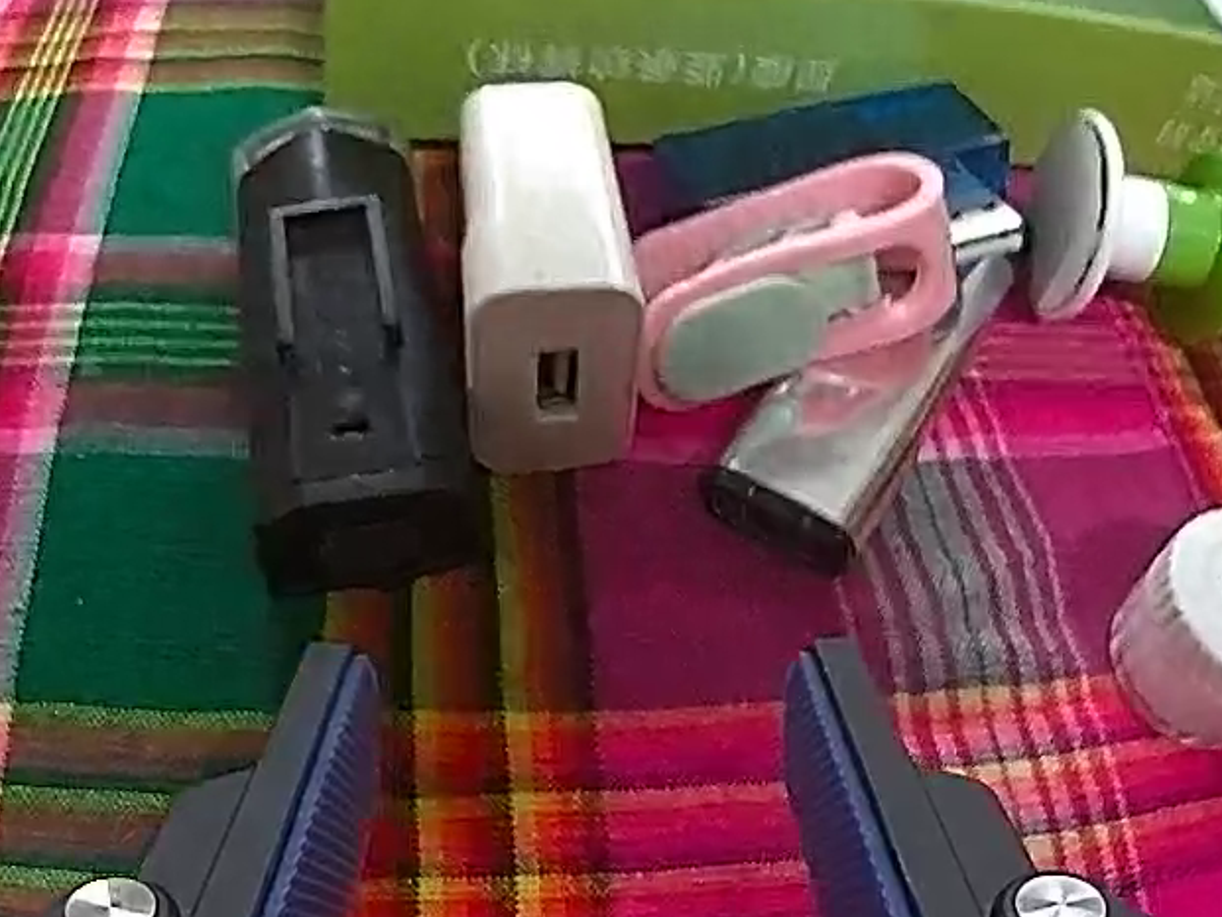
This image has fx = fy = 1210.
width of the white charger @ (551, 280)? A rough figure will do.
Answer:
~0.02 meters
